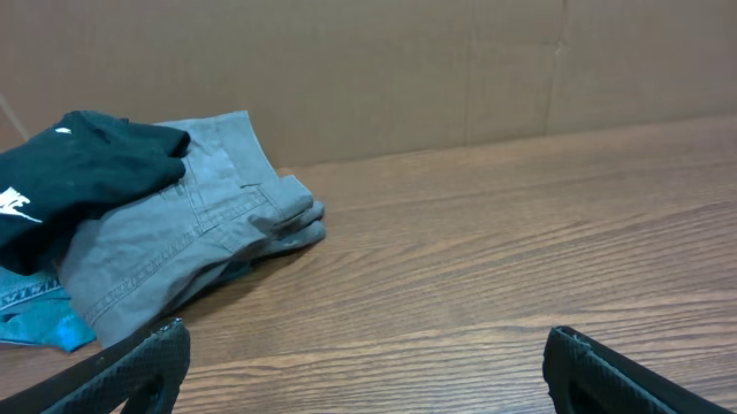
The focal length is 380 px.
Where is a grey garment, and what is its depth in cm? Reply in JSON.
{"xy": [142, 251], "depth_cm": 30.9}
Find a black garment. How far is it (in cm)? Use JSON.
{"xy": [98, 161], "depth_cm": 32.7}
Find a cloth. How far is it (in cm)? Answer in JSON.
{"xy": [39, 321], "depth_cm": 32.1}
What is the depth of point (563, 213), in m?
0.43
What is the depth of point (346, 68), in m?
0.55
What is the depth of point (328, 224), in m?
0.46
